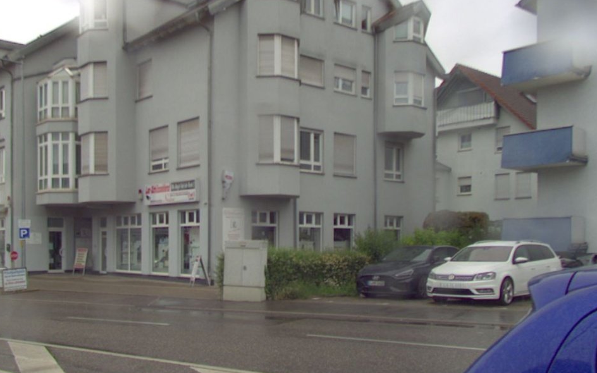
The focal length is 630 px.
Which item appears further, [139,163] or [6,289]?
[139,163]

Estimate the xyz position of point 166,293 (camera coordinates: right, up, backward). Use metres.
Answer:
(-4.28, -3.33, -19.89)

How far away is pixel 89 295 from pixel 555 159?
49.5ft

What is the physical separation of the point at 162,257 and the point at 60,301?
268 inches

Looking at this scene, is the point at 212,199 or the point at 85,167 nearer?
the point at 212,199

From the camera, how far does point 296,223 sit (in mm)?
24566

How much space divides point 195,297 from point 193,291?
225 centimetres

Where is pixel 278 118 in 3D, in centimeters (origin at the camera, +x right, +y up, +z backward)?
(-75, 231, -2271)

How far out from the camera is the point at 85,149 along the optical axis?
25399mm

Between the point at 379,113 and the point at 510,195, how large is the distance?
14909 millimetres

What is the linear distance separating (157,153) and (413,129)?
11.0m

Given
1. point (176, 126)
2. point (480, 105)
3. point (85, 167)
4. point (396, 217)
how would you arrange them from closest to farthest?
1. point (176, 126)
2. point (85, 167)
3. point (396, 217)
4. point (480, 105)

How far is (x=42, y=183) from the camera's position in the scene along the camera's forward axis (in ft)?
86.7

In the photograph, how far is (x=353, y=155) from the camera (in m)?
27.5

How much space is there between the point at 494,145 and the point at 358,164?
1615cm

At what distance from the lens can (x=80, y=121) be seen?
83.9 feet

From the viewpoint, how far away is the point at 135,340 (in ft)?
32.0

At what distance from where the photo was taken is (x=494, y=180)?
133 feet

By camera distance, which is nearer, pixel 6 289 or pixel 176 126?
pixel 6 289

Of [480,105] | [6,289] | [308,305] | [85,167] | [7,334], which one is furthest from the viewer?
[480,105]

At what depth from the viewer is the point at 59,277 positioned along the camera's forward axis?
1080 inches

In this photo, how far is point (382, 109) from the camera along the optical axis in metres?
28.4

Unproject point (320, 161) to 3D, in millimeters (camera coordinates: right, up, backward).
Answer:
(826, 955, -26045)
